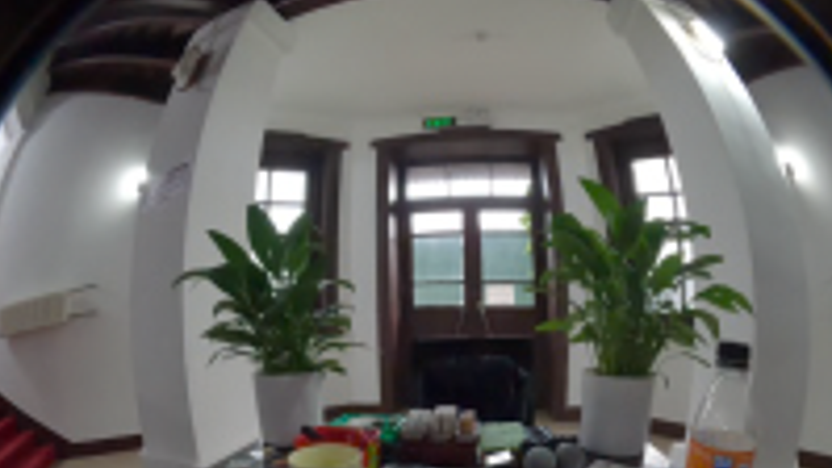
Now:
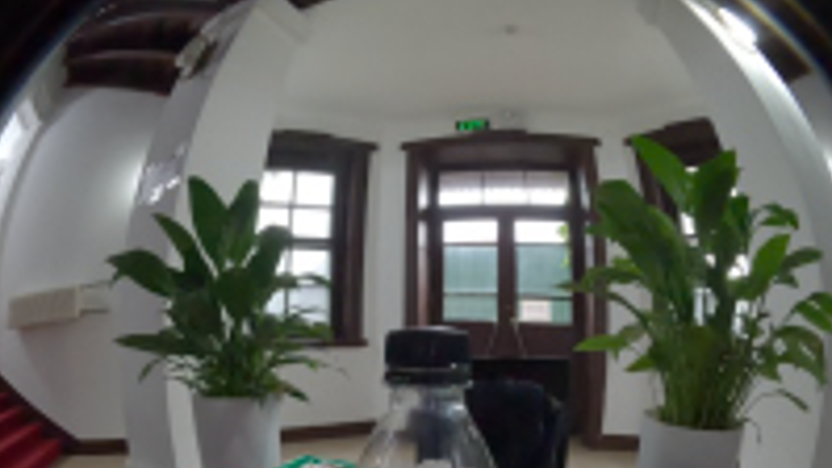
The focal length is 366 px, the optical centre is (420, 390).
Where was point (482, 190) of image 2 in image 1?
[449, 183]
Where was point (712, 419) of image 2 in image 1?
[630, 372]
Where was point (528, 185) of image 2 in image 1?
[492, 178]
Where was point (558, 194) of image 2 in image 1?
[520, 185]
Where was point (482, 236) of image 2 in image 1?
[449, 226]
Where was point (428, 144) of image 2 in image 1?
[397, 141]
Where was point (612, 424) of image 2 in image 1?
[574, 396]
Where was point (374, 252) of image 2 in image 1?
[347, 245]
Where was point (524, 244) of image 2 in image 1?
[489, 233]
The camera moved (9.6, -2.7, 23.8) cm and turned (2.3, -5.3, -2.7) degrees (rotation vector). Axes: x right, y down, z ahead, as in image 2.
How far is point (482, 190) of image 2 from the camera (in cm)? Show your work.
Same point in image 1: (449, 183)
Lens distortion: too large to triangulate
Depth by eye ≈ 340.2 cm
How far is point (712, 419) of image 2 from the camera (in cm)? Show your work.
Same point in image 1: (630, 372)
Lens distortion: too large to triangulate
Depth by eye ≈ 36.1 cm
